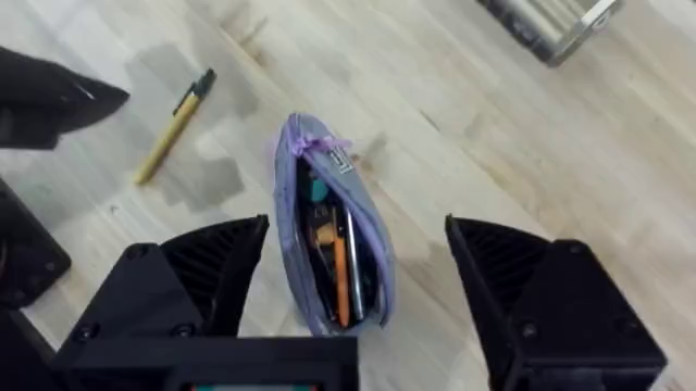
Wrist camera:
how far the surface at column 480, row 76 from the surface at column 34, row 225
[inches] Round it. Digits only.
20
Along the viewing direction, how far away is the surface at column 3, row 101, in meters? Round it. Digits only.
0.17
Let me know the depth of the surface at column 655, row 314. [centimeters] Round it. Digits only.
41
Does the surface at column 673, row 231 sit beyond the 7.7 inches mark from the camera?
Yes.
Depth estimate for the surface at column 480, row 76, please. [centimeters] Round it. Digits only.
45
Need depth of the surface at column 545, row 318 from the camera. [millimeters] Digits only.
111
